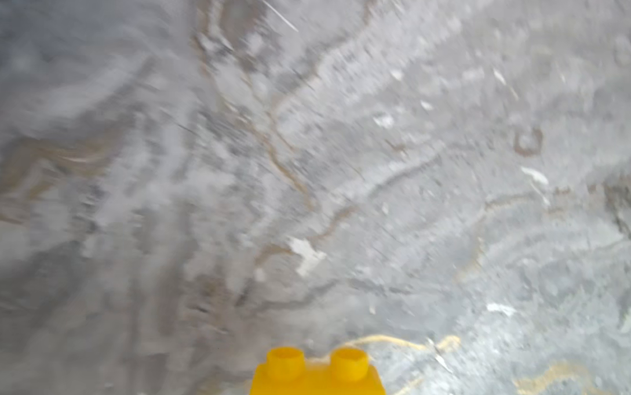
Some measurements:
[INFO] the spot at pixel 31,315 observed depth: 14.0 cm
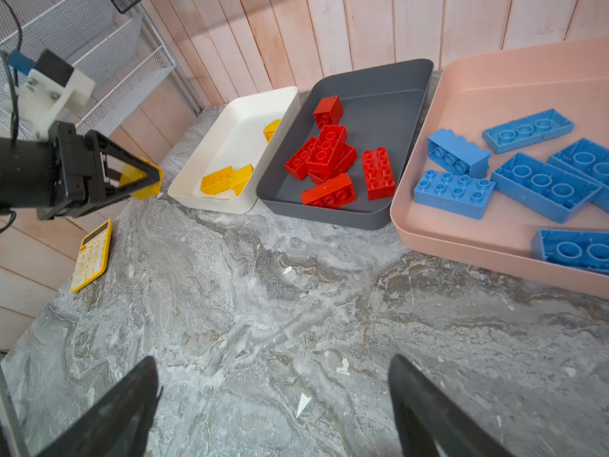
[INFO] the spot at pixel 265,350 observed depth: 27.4 cm
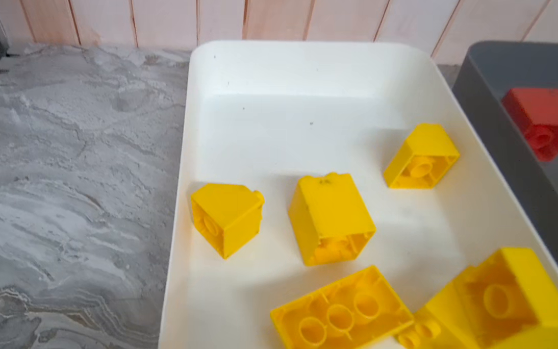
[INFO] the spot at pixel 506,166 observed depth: 27.1 cm
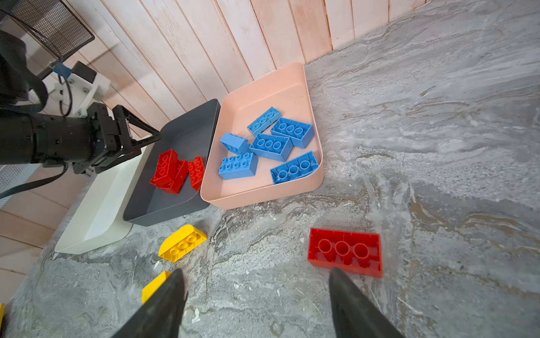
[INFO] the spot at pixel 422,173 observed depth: 22.8 cm
